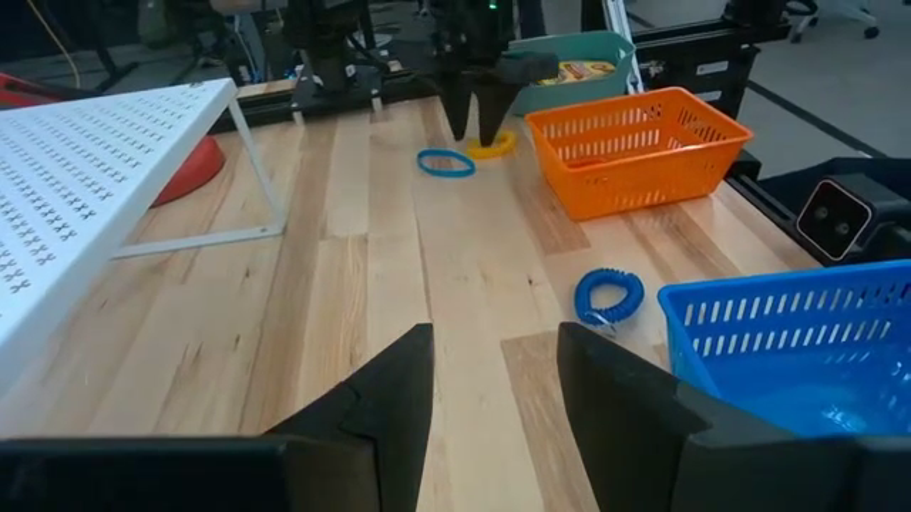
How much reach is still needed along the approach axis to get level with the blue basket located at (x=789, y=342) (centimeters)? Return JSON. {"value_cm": 12.8}
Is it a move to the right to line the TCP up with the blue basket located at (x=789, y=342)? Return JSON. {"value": true}
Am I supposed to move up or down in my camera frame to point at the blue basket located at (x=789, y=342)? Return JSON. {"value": "down"}
